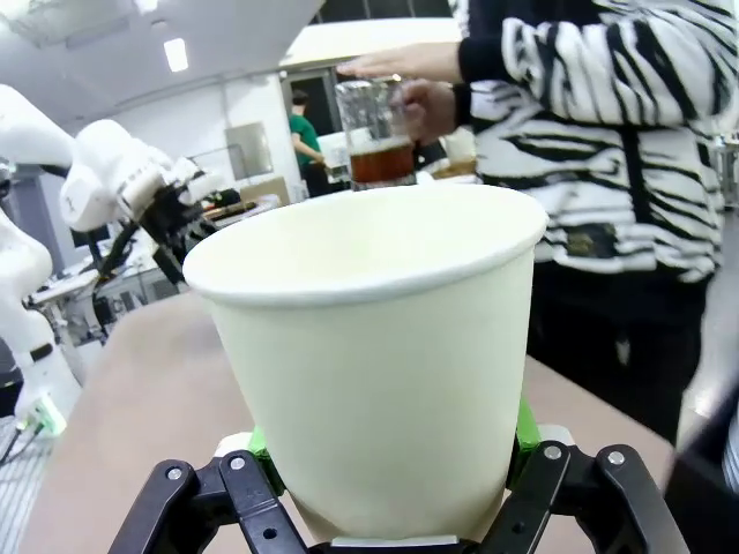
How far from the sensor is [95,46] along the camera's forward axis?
2680 millimetres

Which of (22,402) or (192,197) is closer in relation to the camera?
(192,197)

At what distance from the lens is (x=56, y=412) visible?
670 millimetres

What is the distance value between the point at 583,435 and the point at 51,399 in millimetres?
920

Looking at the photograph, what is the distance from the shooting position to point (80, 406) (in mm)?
521

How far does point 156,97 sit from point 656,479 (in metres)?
6.855

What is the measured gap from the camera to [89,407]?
0.513 metres

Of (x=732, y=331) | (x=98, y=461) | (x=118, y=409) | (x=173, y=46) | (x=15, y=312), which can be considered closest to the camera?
(x=98, y=461)

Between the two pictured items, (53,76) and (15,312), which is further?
(53,76)

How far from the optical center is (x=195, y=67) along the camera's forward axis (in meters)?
4.708

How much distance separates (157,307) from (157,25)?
129.81 inches

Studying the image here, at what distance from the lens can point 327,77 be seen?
244.73 inches

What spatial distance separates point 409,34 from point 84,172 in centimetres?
719.5

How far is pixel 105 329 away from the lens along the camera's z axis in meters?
2.006

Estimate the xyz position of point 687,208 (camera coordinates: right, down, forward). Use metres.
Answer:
(0.336, -0.082, 0.349)

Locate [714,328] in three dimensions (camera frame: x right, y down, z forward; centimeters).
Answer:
(181.0, 22.5, 167.0)

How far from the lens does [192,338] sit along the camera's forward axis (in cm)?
69.8
